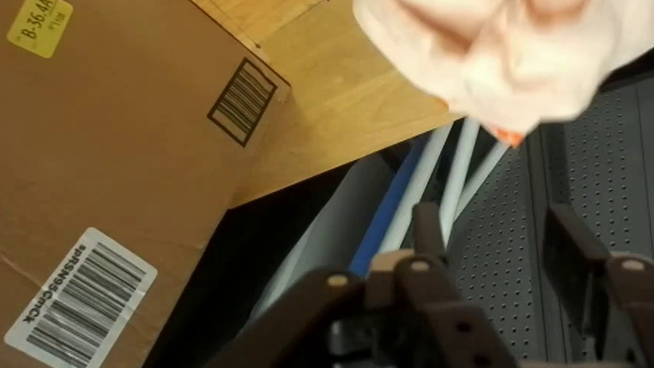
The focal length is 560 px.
i wonder if the white paper tag near (x=65, y=331) is wider than 100 millimetres Answer: nope
please estimate depth for the white paper tag near (x=65, y=331)
In mm, please. Digits only. Answer: 306
